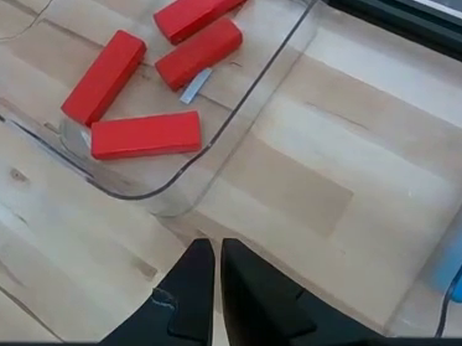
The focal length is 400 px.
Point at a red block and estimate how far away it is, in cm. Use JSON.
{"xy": [100, 86], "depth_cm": 34.6}
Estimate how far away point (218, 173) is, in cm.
32.8
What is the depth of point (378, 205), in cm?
30.1
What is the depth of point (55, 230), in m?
0.337
